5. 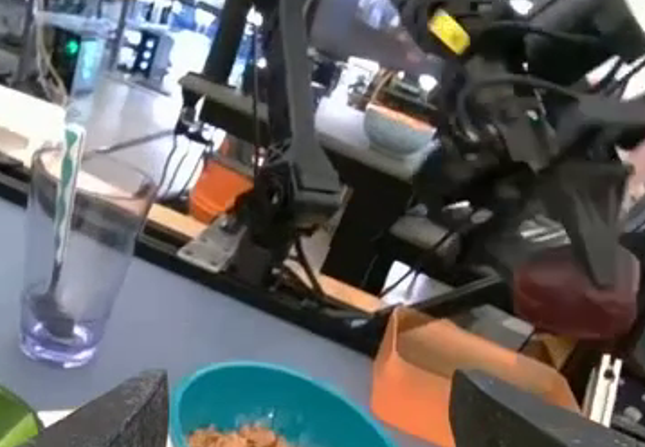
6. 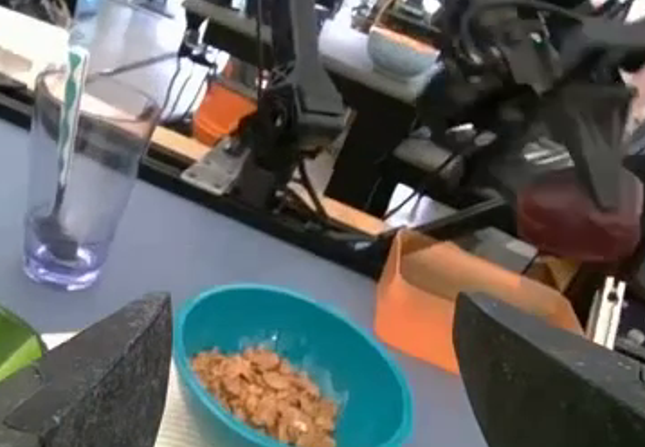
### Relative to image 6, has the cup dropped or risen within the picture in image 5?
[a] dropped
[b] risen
a

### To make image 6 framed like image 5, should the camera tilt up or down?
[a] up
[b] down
a

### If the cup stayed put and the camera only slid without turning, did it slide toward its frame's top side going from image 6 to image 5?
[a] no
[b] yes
b

